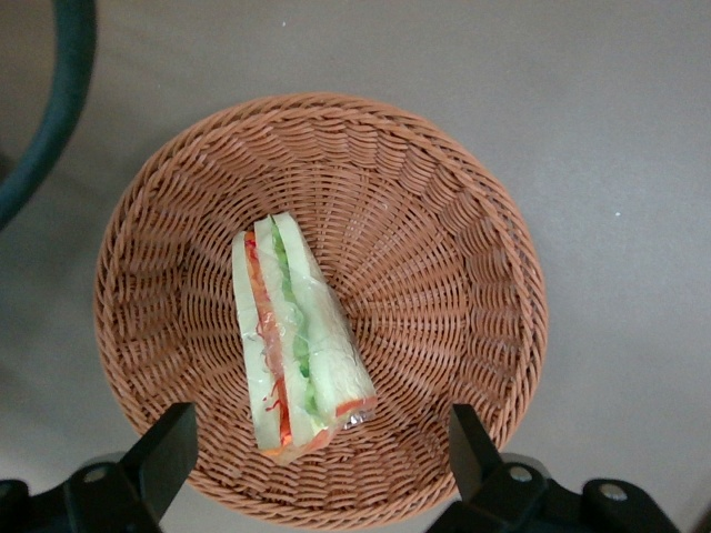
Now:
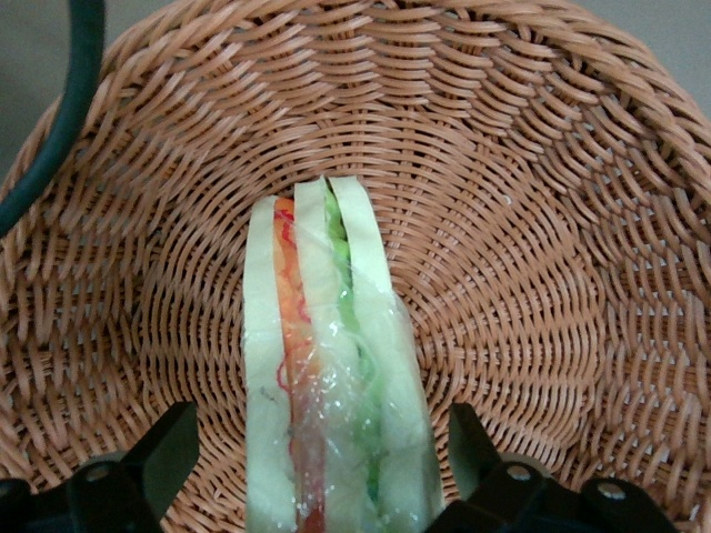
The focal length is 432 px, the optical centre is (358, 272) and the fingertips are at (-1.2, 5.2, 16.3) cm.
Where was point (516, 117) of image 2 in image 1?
[376, 158]
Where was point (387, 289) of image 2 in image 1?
[308, 276]
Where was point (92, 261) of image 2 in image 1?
[150, 286]
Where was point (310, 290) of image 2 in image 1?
[268, 283]
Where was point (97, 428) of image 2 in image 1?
[170, 382]
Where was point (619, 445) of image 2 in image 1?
[483, 347]
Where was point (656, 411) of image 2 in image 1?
[495, 321]
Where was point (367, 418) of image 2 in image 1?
[300, 342]
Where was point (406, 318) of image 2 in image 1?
[319, 290]
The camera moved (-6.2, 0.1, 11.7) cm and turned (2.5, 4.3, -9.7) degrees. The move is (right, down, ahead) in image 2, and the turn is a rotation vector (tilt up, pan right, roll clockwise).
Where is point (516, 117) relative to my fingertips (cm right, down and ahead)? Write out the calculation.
In image 1: (376, 158)
Lens distortion: small
Without the rotation = (376, 158) rotated by (-2.5, -4.3, 9.7) degrees = (361, 180)
Disparity in x = 361 − 516 = -155 px
Pixels from centre = 361 − 358 = 3 px
Depth = (focal length × move right − pixels from centre × move ahead) / disparity = (432 × (-6.2) − 3 × 11.7) / (-155) = (-2678.4 − 35.1) / (-155) = -2713.5 / (-155) = 17.5 cm
Right of the camera = (x − centre x) × depth / focal length = (516 − 358) × 17.5 / 432 = 6.4 cm
Down from the camera = (y − centre y) × depth / focal length = (117 − 272) × 17.5 / 432 = -6.3 cm
Offset = (right, down, depth) − fingertips = (6.4, -6.3, 17.5) − (-1.2, 5.2, 16.3) = (7.6, -11.5, 1.2) cm
Between the fingers? no
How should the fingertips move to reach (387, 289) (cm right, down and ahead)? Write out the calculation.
In image 1: (308, 276)
Lens distortion: small
Without the rotation = (308, 276) rotated by (-2.5, -4.3, 9.7) degrees = (273, 284)
Disparity in x = 273 − 387 = -114 px
Pixels from centre = 273 − 358 = -85 px
Depth = (focal length × move right − pixels from centre × move ahead) / disparity = (432 × (-6.2) − (-85) × 11.7) / (-114) = (-2678.4 − (-994.5)) / (-114) = -1683.9 / (-114) = 14.8 cm
Right of the camera = (x − centre x) × depth / focal length = (387 − 358) × 14.8 / 432 = 1.0 cm
Down from the camera = (y − centre y) × depth / focal length = (289 − 272) × 14.8 / 432 = 0.6 cm
Offset = (right, down, depth) − fingertips = (1.0, 0.6, 14.8) − (-1.2, 5.2, 16.3) = (2.2, -4.6, -1.5) cm
Between the fingers? no
